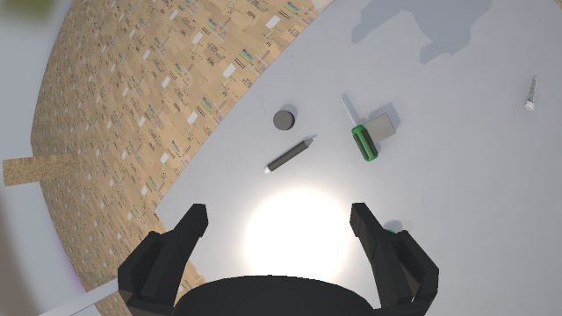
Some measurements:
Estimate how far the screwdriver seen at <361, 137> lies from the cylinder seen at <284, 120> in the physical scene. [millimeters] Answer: 144 mm
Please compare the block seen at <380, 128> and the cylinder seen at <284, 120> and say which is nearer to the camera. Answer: the block
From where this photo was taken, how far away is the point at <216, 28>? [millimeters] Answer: 1309 mm
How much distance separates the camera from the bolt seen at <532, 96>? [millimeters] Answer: 268 mm
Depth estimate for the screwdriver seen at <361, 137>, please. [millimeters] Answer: 392 mm
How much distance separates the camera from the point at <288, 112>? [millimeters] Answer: 437 mm
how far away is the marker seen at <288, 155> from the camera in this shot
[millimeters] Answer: 449 mm
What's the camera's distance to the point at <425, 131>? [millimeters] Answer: 374 mm
